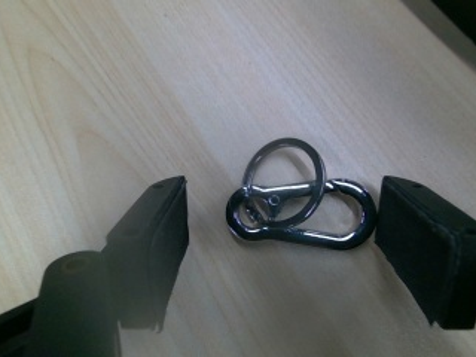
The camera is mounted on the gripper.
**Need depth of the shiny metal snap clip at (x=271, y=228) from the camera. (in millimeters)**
Looks like 107 mm.

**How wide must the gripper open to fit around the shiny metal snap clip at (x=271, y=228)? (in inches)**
I'd put it at 1.7 in.

